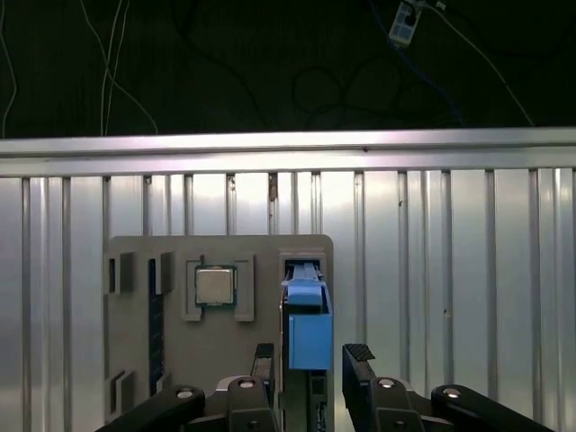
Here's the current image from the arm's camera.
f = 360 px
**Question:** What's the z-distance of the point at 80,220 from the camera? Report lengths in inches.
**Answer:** Maybe 13.3 inches.

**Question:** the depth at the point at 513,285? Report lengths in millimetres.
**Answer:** 324 millimetres.

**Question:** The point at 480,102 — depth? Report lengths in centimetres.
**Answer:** The camera is 113.7 centimetres from the point at 480,102.

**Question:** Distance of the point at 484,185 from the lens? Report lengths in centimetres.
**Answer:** Looks like 32.8 centimetres.

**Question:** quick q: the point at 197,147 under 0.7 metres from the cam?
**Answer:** Yes

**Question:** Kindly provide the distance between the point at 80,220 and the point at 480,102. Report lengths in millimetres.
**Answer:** Approximately 1206 millimetres.

